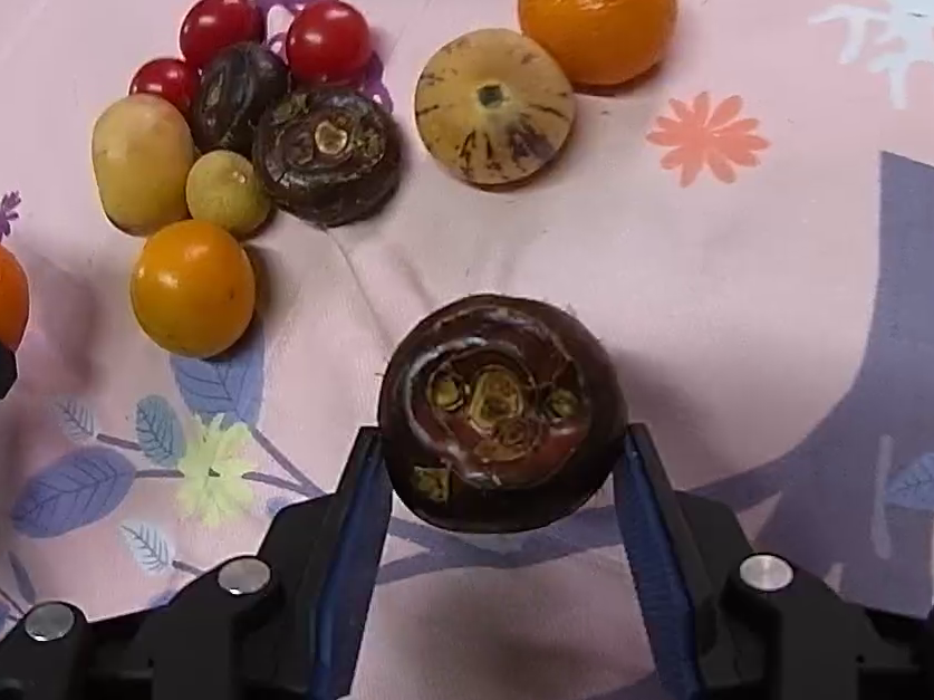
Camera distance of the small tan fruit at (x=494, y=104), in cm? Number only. 17.1
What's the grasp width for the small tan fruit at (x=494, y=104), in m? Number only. 0.041
